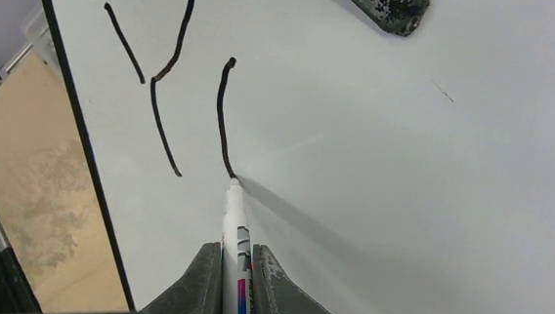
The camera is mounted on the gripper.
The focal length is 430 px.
Input: I'm wondering how far the spot at pixel x=95, y=34 is from the spot at pixel x=502, y=289. I need it in cm. Format: JSON
Output: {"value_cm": 19.8}
Input: distance camera the spot at pixel x=511, y=68
I need it in cm. Format: JSON
Output: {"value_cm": 13.1}
Input: How much more remote from the camera is the spot at pixel x=144, y=112 than the spot at pixel x=502, y=289, in cm? Format: JSON
Output: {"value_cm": 3.4}
Input: The spot at pixel x=511, y=68 to the spot at pixel x=245, y=143, how far, in cm? Format: JSON
Output: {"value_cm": 9.9}
